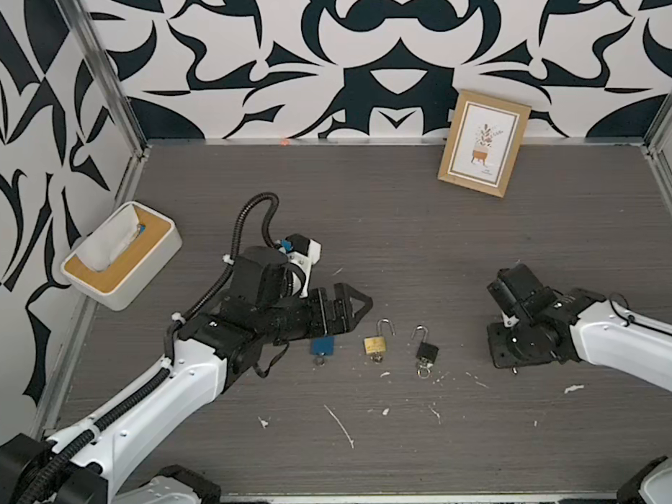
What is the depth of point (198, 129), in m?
1.26
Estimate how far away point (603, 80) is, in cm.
116.6
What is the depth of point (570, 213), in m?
1.12
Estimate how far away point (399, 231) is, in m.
1.10
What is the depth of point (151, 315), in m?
1.00
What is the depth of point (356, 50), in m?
1.11
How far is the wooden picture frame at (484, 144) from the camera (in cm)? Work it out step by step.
Real size: about 20.0 cm
Opposite edges: (472, 191), (496, 96)
Apparent size = sqrt((496 - 472)^2 + (191 - 96)^2) = 98 px
Focal length: about 550 px
Depth = focal length * real size / apparent size = 550 * 20.0 / 98 = 112.2 cm
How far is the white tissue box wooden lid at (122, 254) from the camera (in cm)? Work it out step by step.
Real size: about 13.8 cm
Opposite edges: (96, 228), (147, 280)
Apparent size = sqrt((147 - 96)^2 + (280 - 228)^2) = 73 px
Depth = focal length * real size / apparent size = 550 * 13.8 / 73 = 104.0 cm
